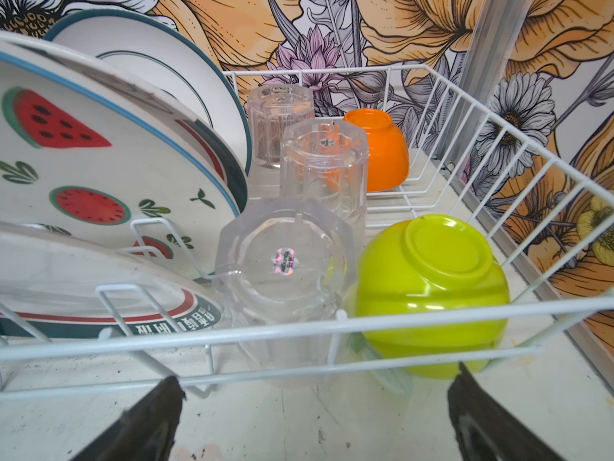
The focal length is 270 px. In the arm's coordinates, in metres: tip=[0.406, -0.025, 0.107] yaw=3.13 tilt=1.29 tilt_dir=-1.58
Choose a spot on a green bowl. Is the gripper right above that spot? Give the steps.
Green bowl: pixel (428, 268)
Spot straight below the gripper: (312, 455)
Error right in the image ≈ 0.068 m
Error up in the image ≈ 0.070 m
Image right, in the arm's axes = (cos(yaw), sin(yaw)) = (cos(3.13), sin(3.13)) = (-1.000, 0.012)
Image up, in the arm's axes = (-sin(yaw), cos(yaw)) = (-0.012, -1.000)
Move = error right × image right + error up × image up = 0.068 × (-1.000, 0.012) + 0.070 × (-0.012, -1.000) = (-0.069, -0.069) m
Goal = tip + move = (0.406, -0.025) + (-0.069, -0.069) = (0.337, -0.094) m
Distance to move = √((-0.069)² + (-0.069)²) = 0.098 m
Lined up (within 0.02 m)? 0.098 ≥ 0.02, so no
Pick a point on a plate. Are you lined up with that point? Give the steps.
Plate: pixel (117, 36)
Spot straight below the gripper: (312, 455)
Error right in the image ≈ -0.153 m
Error up in the image ≈ 0.221 m
Image right, in the arm's axes = (cos(yaw), sin(yaw)) = (cos(3.13), sin(3.13)) = (-1.000, 0.012)
Image up, in the arm's axes = (-sin(yaw), cos(yaw)) = (-0.012, -1.000)
Move = error right × image right + error up × image up = -0.153 × (-1.000, 0.012) + 0.221 × (-0.012, -1.000) = (0.150, -0.223) m
Goal = tip + move = (0.406, -0.025) + (0.150, -0.223) = (0.556, -0.248) m
Distance to move = √(0.150² + (-0.223)²) = 0.269 m
Lined up (within 0.02 m)? 0.269 ≥ 0.02, so no
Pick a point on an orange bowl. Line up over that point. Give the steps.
Orange bowl: pixel (388, 152)
Spot straight below the gripper: (312, 455)
Error right in the image ≈ 0.084 m
Error up in the image ≈ 0.244 m
Image right, in the arm's axes = (cos(yaw), sin(yaw)) = (cos(3.13), sin(3.13)) = (-1.000, 0.012)
Image up, in the arm's axes = (-sin(yaw), cos(yaw)) = (-0.012, -1.000)
Move = error right × image right + error up × image up = 0.084 × (-1.000, 0.012) + 0.244 × (-0.012, -1.000) = (-0.087, -0.243) m
Goal = tip + move = (0.406, -0.025) + (-0.087, -0.243) = (0.319, -0.268) m
Distance to move = √((-0.087)² + (-0.243)²) = 0.258 m
Already lined up (within 0.02 m)? 0.258 ≥ 0.02, so no
